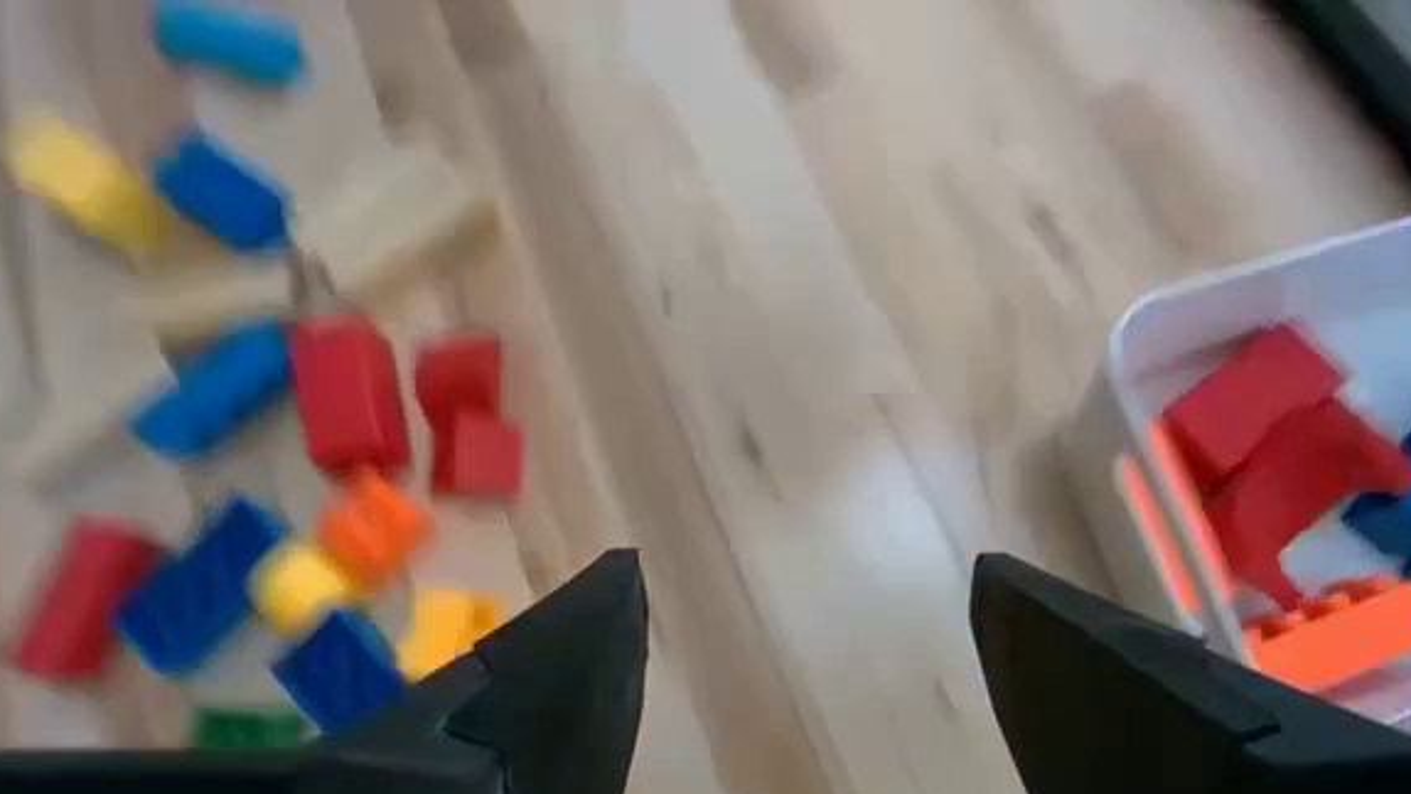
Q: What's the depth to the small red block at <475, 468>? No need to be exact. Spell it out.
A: Twelve inches.
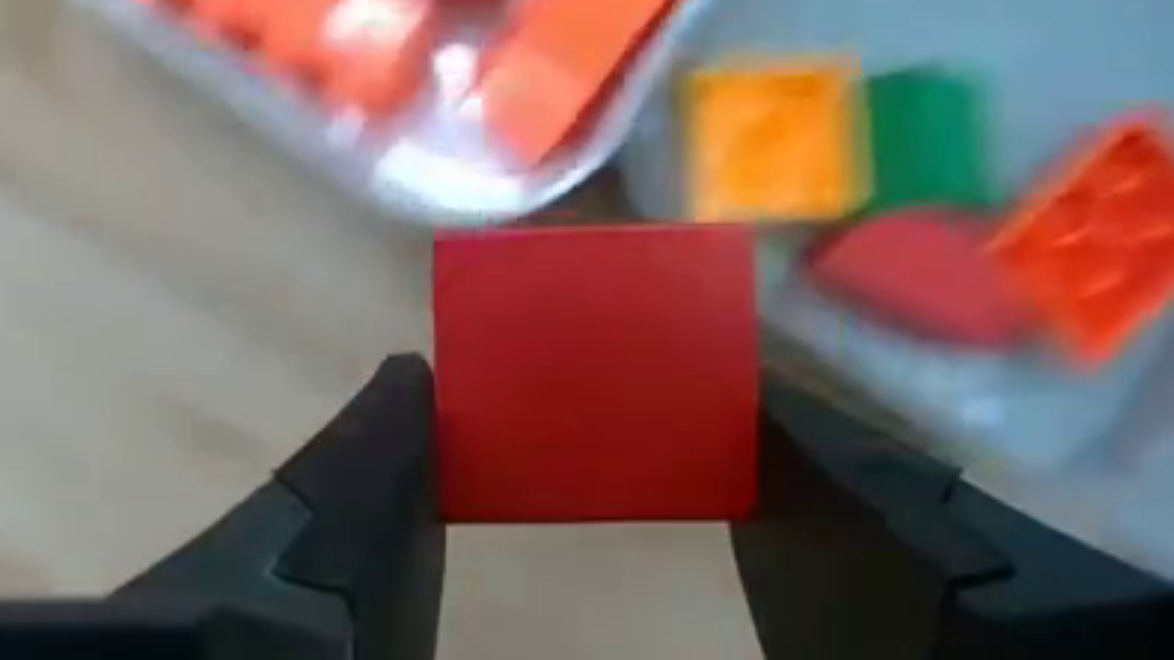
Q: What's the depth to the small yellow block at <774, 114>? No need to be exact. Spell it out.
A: Eight inches.
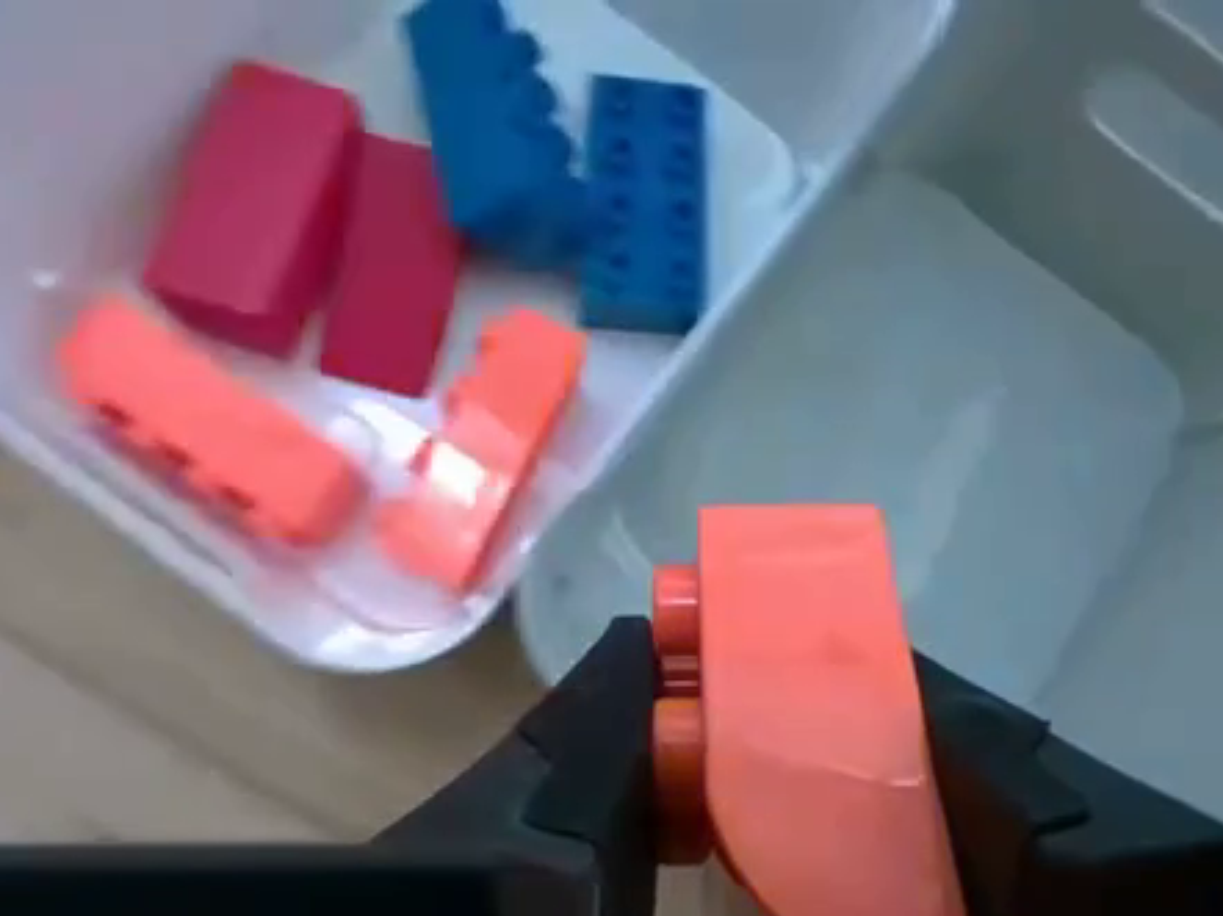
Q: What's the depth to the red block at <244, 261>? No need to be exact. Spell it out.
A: Eight inches.
